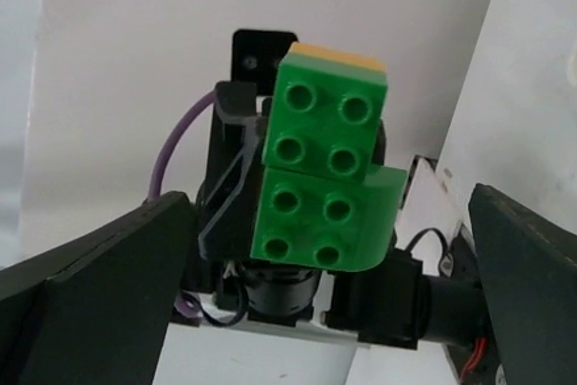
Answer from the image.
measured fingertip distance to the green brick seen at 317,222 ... 10 mm
